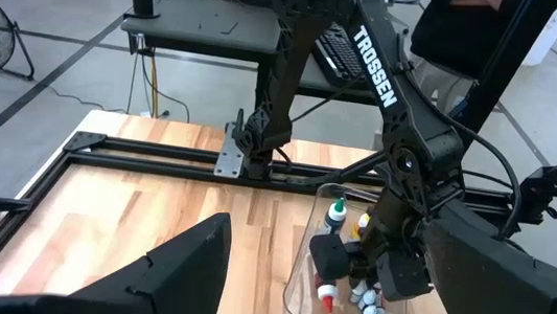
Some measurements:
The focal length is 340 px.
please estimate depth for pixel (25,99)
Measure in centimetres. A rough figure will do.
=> 218 centimetres
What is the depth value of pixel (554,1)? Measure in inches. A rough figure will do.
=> 17 inches
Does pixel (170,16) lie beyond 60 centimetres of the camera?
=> Yep
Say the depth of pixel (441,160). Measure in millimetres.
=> 329 millimetres
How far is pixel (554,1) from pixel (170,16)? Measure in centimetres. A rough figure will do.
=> 84 centimetres
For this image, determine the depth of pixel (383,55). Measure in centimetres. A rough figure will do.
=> 35 centimetres
